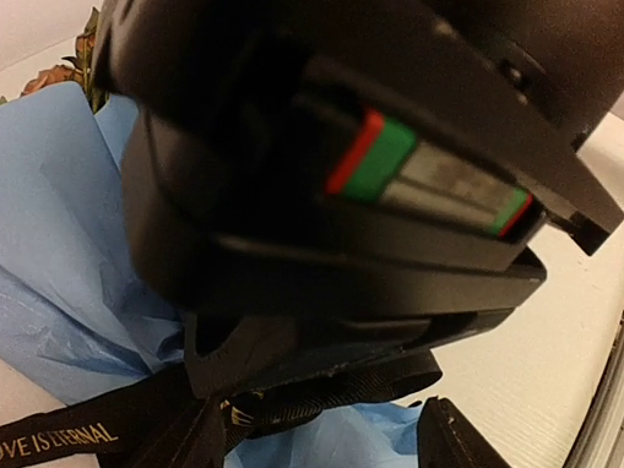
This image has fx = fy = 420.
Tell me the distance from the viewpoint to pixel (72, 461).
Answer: Approximately 17.1 cm
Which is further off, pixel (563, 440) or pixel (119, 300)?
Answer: Pixel (563, 440)
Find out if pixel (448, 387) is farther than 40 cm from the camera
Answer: No
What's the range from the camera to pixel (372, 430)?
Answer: Approximately 13.8 cm
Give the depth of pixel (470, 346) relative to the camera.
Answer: Approximately 22.7 cm
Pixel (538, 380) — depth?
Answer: Approximately 21.1 cm
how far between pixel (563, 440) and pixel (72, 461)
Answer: Approximately 26.3 cm
